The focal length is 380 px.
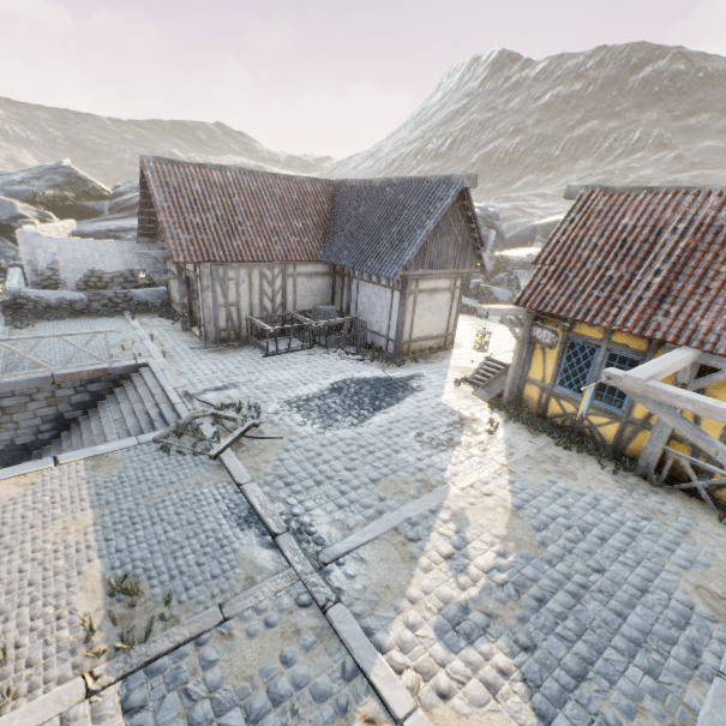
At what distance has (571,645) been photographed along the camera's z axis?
189 inches

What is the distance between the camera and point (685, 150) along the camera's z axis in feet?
226

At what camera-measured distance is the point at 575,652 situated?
473 cm

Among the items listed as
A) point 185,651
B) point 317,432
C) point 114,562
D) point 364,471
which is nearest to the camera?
point 185,651

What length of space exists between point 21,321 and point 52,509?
11.7 metres

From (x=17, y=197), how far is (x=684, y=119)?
103487 millimetres

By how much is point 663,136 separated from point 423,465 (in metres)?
95.5

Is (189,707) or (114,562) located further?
(114,562)

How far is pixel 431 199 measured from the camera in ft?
41.6

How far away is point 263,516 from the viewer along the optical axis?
627 centimetres

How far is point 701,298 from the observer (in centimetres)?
765

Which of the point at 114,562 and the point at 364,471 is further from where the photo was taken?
the point at 364,471

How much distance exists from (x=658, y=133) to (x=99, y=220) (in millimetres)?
93339

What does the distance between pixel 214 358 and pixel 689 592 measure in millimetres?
12449

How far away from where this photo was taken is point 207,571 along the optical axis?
5.33 metres

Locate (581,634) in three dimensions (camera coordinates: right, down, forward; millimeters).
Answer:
(2805, 3489, 4948)

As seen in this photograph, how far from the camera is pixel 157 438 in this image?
7.84 m

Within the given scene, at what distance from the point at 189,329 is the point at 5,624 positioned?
11862 mm

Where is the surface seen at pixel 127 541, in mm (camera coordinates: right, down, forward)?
(-3553, 2701, 5685)

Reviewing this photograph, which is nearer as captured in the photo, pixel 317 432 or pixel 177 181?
pixel 317 432

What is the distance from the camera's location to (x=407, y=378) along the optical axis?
12.3 metres

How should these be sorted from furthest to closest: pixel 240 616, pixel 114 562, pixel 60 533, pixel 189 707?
pixel 60 533, pixel 114 562, pixel 240 616, pixel 189 707

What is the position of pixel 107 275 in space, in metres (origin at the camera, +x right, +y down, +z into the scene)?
(-11.02, -3.77, 16.38)
